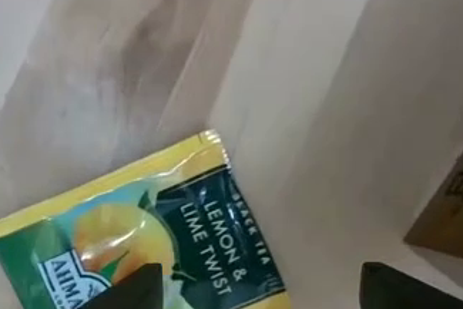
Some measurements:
(1) Tell me the distance between the camera and the green-yellow lemon-lime sachet. [cm] A rough figure will do. Answer in a sentence.
Solution: The photo places the green-yellow lemon-lime sachet at a depth of 14 cm.
(2) Side offset from my fingertips to the green-yellow lemon-lime sachet? [cm] A rough figure will do. Answer in a sentence.
Solution: Compared with the fingertips, the green-yellow lemon-lime sachet sits off to the side by 3 cm left.
